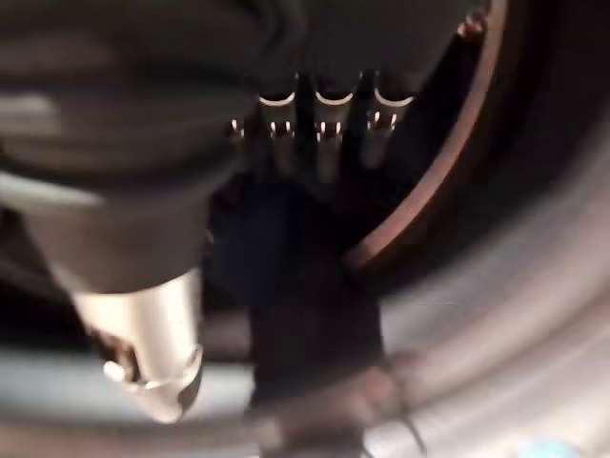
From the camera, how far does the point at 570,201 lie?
0.13 metres

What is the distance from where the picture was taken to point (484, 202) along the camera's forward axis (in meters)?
0.14

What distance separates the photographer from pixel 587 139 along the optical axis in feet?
0.39

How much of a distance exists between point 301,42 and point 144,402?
10.9cm

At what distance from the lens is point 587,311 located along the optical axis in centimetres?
13.2

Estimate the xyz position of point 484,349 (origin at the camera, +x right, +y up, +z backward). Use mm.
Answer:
(90, -50, -141)

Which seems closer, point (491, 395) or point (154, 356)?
point (154, 356)

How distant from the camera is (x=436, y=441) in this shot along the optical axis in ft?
0.49

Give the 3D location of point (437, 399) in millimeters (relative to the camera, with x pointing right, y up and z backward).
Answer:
(71, -76, -147)

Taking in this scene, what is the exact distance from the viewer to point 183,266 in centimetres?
7.3

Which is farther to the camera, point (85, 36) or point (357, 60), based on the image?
point (357, 60)

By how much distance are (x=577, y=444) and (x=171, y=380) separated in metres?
0.21

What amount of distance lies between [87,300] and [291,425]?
0.378ft

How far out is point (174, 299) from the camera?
77mm

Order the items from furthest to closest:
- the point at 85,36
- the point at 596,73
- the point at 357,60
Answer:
the point at 596,73, the point at 357,60, the point at 85,36

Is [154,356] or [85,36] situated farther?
[154,356]

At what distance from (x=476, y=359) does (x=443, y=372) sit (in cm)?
1.6

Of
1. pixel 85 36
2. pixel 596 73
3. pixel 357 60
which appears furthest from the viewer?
pixel 596 73

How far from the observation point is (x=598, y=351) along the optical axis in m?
0.14

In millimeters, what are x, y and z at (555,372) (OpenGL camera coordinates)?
(129, -63, -146)

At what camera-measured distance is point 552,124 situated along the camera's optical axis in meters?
0.13

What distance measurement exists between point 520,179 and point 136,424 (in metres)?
0.21

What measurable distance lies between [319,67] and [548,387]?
0.18 metres
